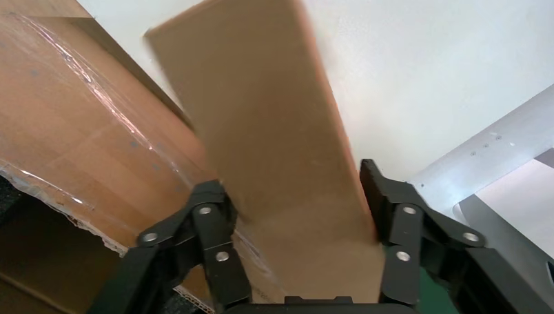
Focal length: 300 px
The range from the camera to the surface at (105,174) is 20.4 centimetres.
The scene depth at the surface at (508,193) is 79.2 centimetres.
Behind the surface at (154,182), at a greater camera distance, sits the surface at (39,256), by 16.3 centimetres.
Of the two, the surface at (93,111) and the surface at (529,163), the one nearest the camera is the surface at (93,111).
The direct distance between the surface at (508,193) and the surface at (39,256) works out to 102.0 centimetres.
The distance between the lens and the surface at (490,217) is 77.6 centimetres.
The distance from the surface at (490,217) to the surface at (154,182) is 86.1 centimetres.
